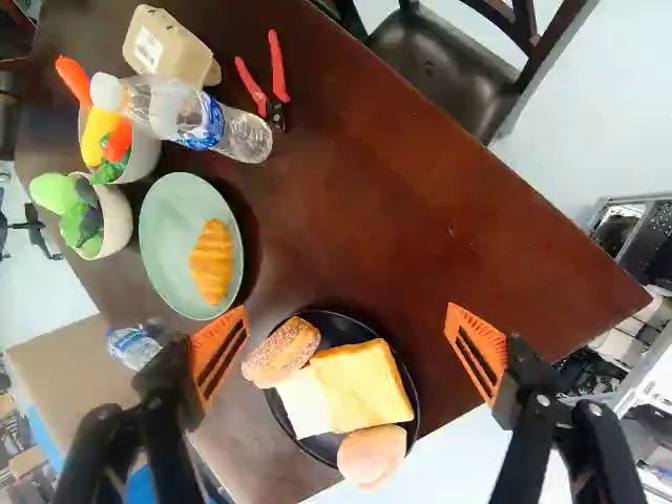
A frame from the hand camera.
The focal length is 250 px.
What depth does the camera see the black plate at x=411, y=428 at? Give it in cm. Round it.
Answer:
Approximately 32 centimetres.
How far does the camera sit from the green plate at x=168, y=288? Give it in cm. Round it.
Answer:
Approximately 48 centimetres.
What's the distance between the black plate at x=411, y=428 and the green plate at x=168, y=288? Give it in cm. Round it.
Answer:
Approximately 48 centimetres.
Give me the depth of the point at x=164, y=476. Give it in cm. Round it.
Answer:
Approximately 8 centimetres.
